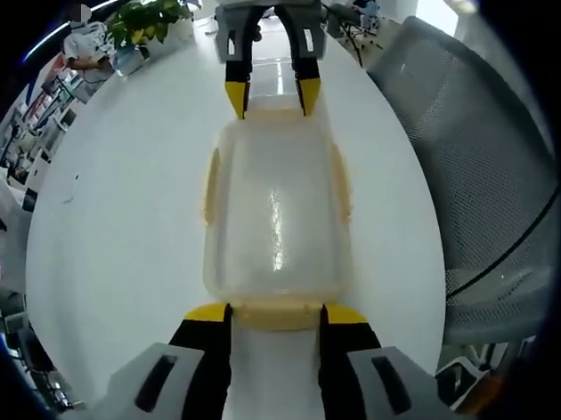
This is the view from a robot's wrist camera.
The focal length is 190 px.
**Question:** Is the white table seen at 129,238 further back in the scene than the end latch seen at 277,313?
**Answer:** yes

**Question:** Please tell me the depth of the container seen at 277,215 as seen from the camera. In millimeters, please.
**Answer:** The range from the camera to the container seen at 277,215 is 154 mm.

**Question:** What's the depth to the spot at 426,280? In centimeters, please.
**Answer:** The camera is separated from the spot at 426,280 by 12.6 cm.

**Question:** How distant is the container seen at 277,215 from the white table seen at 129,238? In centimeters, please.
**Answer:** The white table seen at 129,238 and the container seen at 277,215 sit about 16.3 cm from each other.

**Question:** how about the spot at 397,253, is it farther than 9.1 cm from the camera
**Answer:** yes

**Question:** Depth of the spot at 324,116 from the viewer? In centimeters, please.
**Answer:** Looking through the camera, the spot at 324,116 is about 19.8 cm away.

